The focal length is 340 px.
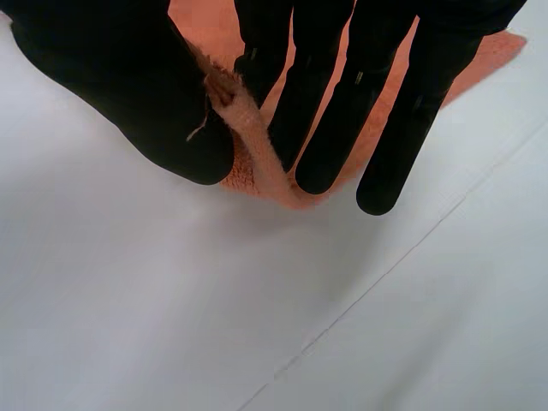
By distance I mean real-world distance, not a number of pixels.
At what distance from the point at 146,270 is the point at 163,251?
0.017 metres

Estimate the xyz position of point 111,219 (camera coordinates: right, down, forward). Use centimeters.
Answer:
(-11.1, 1.2, 23.4)

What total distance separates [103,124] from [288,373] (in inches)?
8.65

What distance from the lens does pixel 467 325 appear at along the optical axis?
247mm

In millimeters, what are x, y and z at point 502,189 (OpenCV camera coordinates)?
(184, -10, 266)

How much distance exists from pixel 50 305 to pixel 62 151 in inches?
4.15

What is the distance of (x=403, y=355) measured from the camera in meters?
0.239

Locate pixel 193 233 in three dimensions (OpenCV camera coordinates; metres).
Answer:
(-0.054, 0.022, 0.238)

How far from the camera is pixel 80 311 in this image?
0.224 m

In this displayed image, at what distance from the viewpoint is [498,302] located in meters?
0.251

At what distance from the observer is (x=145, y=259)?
232mm

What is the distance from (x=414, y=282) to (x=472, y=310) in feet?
0.159

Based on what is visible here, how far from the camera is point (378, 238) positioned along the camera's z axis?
25.0 cm

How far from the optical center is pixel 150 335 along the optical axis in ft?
0.740

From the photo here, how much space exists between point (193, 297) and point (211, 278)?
0.017m

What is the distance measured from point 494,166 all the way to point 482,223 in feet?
0.160

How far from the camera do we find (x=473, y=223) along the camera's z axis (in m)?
0.259

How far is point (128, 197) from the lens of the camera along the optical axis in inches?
9.35
